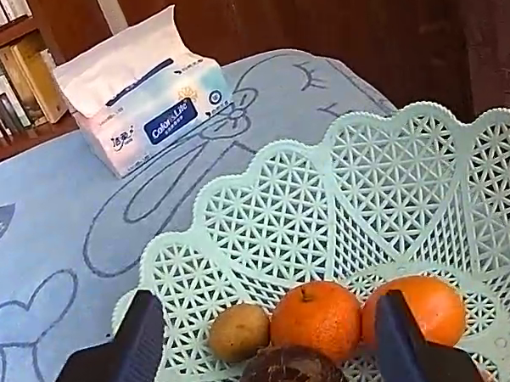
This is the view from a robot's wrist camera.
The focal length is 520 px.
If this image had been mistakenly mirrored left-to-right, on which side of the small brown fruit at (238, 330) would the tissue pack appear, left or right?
right

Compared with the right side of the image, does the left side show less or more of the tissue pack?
more

